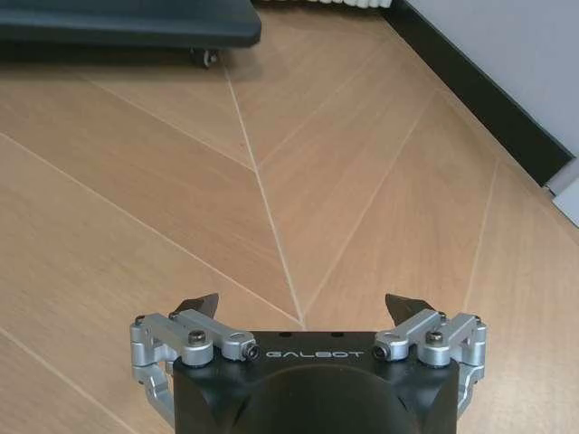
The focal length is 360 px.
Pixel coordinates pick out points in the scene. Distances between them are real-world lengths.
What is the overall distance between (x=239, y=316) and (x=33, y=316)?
16.5 cm

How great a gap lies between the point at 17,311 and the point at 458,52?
2.707 ft

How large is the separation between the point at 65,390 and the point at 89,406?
0.84 inches

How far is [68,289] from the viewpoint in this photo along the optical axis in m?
0.299

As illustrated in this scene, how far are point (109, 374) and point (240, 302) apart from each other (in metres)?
0.118

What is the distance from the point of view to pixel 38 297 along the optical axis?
0.948ft

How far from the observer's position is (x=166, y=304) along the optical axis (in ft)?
1.032

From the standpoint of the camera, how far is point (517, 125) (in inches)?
24.99

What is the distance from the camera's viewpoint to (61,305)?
28.9cm

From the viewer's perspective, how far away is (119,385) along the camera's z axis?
26.3cm

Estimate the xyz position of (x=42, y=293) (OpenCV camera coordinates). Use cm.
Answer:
(-20.2, 6.2, 29.3)

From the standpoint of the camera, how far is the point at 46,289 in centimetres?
29.5

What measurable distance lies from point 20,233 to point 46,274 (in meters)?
0.055

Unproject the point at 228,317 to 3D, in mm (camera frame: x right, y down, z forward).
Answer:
(-51, 89, 319)

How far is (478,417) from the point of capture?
0.308 m

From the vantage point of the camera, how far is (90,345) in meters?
0.274

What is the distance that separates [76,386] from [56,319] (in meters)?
0.058

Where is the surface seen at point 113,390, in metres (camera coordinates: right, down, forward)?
(-0.127, 0.127, 0.260)
